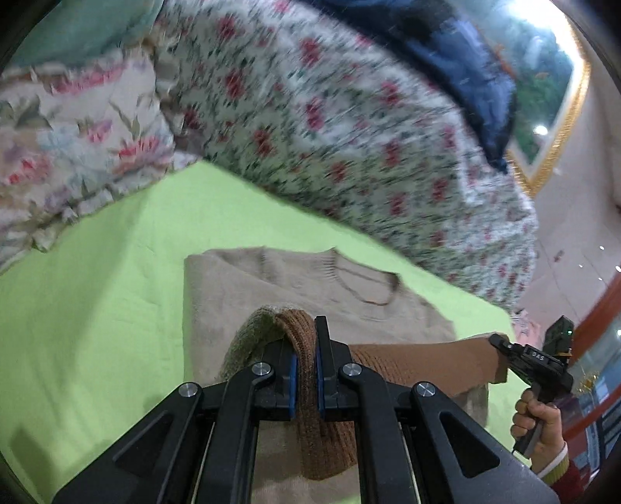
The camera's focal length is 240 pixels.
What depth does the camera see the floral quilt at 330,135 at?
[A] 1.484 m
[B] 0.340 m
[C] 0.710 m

[B] 0.340 m

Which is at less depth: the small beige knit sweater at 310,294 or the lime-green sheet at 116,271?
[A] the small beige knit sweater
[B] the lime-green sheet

[B] the lime-green sheet

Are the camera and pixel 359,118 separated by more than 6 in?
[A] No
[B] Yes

[B] Yes

